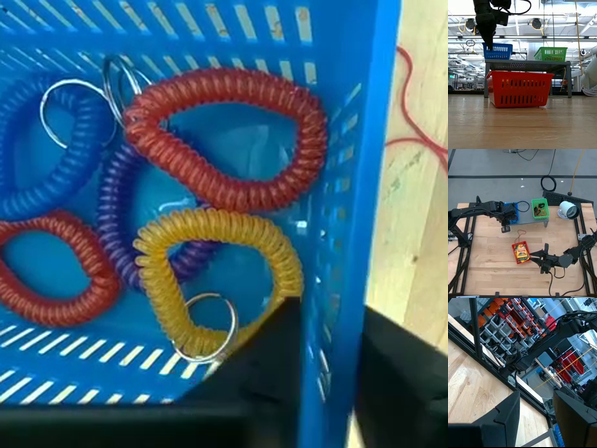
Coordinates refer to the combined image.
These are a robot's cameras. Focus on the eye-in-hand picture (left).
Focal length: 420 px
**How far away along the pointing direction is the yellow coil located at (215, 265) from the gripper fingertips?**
0.087 m along the approach axis.

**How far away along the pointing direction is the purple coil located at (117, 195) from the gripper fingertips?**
0.096 m along the approach axis.

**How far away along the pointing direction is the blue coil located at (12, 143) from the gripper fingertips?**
0.115 m along the approach axis.

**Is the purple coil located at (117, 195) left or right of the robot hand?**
Left, no doubt.

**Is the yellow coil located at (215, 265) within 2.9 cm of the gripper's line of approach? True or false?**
false

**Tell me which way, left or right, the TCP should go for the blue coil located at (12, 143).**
Easy: left.

